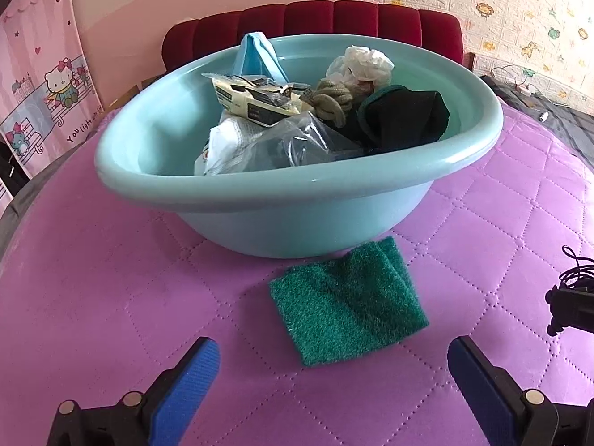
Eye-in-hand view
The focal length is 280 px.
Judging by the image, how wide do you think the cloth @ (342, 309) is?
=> 7.2 centimetres.
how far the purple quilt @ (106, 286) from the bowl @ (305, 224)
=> 17.6 centimetres.
